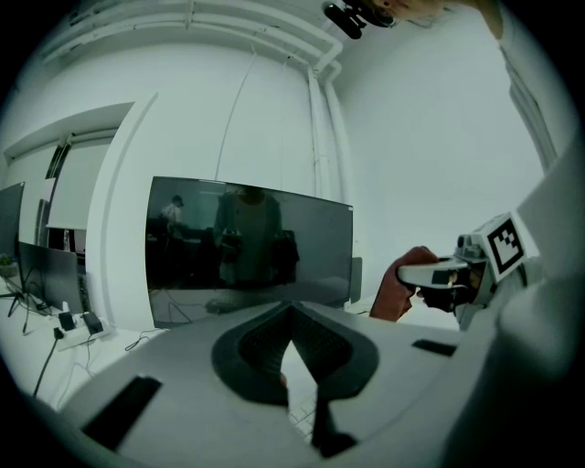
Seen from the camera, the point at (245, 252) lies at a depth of 323 mm.
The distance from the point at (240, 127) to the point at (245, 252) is 670 mm.
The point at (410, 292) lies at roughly 160 mm from the camera.
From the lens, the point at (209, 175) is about 509 mm away.
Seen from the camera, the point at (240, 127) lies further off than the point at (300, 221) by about 192 mm.
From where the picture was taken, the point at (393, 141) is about 731 mm away.
